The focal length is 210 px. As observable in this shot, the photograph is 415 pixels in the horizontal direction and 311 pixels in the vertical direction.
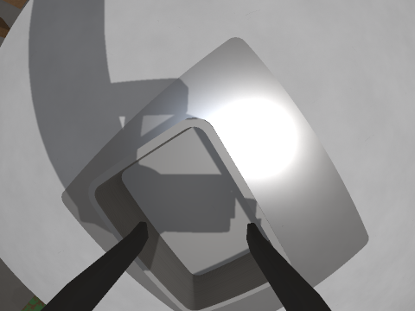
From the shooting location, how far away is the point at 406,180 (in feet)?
0.604

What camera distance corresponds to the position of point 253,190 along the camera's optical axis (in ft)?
0.612

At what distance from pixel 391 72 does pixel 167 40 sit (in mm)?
245

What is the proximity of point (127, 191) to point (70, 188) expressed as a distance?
71 mm

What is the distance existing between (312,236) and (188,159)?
5.95 inches

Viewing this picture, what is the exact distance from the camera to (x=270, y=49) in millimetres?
167

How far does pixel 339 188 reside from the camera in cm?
18.5

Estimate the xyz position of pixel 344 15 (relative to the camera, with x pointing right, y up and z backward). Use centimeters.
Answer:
(14.5, 14.8, -15.7)

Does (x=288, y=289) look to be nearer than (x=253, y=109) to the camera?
Yes

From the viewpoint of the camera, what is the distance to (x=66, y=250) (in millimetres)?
204

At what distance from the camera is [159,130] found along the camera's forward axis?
0.588 ft

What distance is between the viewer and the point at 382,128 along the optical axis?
175 millimetres

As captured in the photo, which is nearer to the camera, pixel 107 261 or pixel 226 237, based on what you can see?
pixel 107 261

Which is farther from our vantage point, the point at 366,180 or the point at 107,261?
the point at 366,180

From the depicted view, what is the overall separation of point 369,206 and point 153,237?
23.6 centimetres

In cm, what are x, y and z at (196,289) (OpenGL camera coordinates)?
(-1.1, -13.0, -17.8)

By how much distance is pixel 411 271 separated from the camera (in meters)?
0.210
